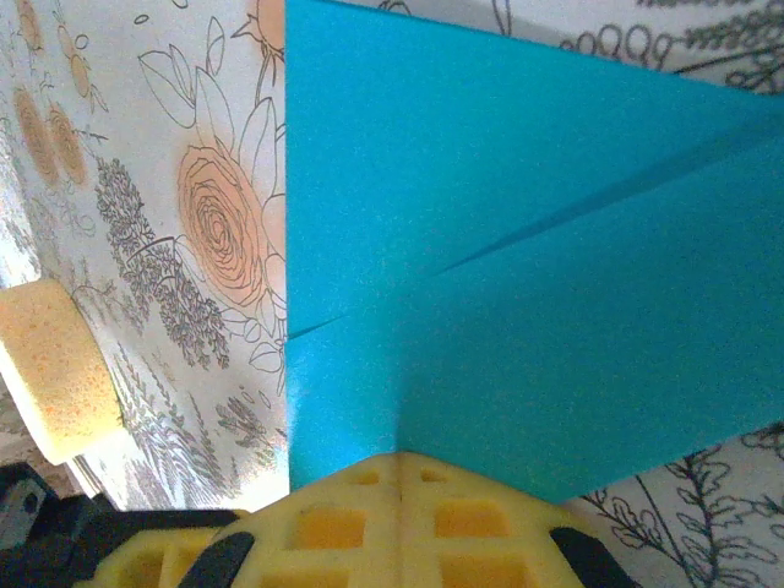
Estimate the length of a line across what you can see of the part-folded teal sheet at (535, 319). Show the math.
Physical span ≈ 6.0 cm
Edge pixels: (535, 45), (535, 493)
Span in pixels = 493 − 45 = 448 px
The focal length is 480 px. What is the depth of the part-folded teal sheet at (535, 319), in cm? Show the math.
Depth = focal length × physical span ÷ span in pixels = 480 × 6.0 ÷ 448 = 6.4 cm
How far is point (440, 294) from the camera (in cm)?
7.1
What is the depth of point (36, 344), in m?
0.235
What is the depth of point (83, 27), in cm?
12.8
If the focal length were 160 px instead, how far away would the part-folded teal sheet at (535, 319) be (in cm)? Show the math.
Depth = focal length × physical span ÷ span in pixels = 160 × 6.0 ÷ 448 = 2.1 cm
